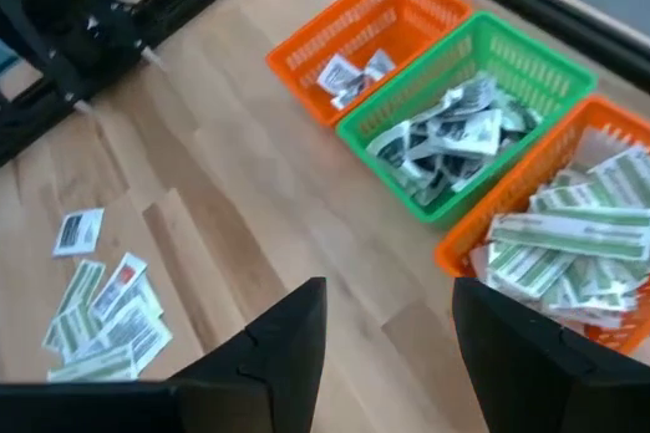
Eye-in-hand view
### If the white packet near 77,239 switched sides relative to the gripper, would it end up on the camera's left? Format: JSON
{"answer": "no"}

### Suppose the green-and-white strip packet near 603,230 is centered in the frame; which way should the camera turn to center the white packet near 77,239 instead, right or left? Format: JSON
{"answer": "left"}

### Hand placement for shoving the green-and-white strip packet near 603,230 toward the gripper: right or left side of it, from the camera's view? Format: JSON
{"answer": "right"}

